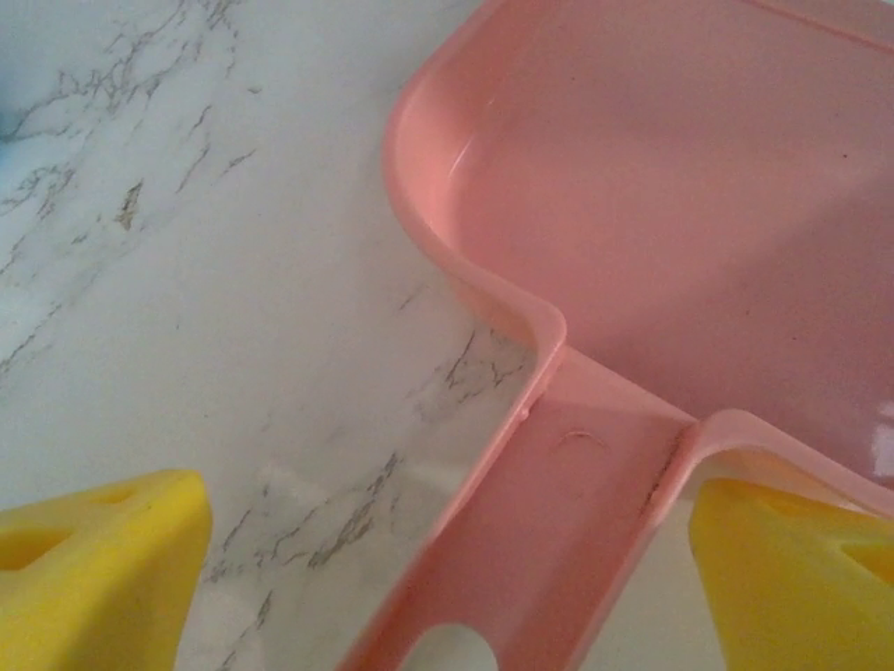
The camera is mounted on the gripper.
Q: On which side, left or right, of the fingers is the pink dustpan seen at (650, 185)?
A: Right, no doubt.
Q: How far forward until the jaws are level with the pink dustpan seen at (650, 185) (centimetres)?
A: 6.2 centimetres ahead.
